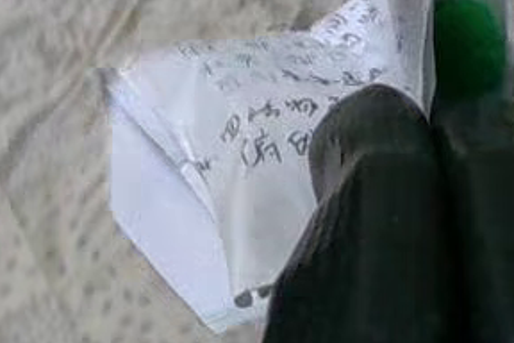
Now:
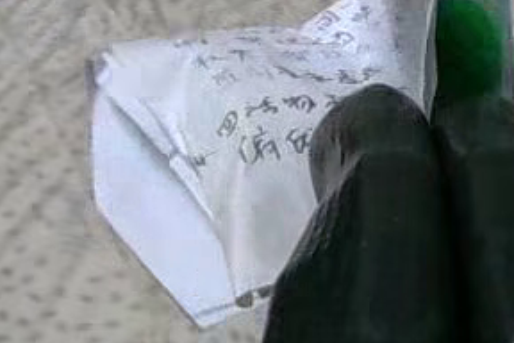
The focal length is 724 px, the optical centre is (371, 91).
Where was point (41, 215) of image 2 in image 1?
out of view
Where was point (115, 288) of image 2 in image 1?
[12, 256]
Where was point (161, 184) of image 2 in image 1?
moved
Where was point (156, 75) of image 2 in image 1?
moved
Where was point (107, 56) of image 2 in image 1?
moved
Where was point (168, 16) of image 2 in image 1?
out of view
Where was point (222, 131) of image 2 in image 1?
moved
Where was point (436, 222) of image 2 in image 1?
on the gripper
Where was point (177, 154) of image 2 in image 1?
moved
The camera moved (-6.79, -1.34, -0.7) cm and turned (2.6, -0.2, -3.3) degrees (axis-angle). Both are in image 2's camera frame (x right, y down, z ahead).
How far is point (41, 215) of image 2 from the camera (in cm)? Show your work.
Same point in image 1: out of view, so can't triangulate
Depth by eye ≈ 49.6 cm
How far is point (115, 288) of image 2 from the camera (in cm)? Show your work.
Same point in image 1: (12, 256)
Lens distortion: small
Corrected for the turn = (12, 256) rotated by (-2.6, 0.2, 3.3) degrees = (1, 269)
Shift in x = 1 - 115 = -114 px
Pixels from centre = 1 - 371 = -370 px
Depth = (focal length × move right - pixels from centre × move ahead) / shift = (724 × (-6.79) - (-370) × (-0.7)) / (-114) = (-4915.96 - 259) / (-114) = -5174.96 / (-114) = 45.4 cm
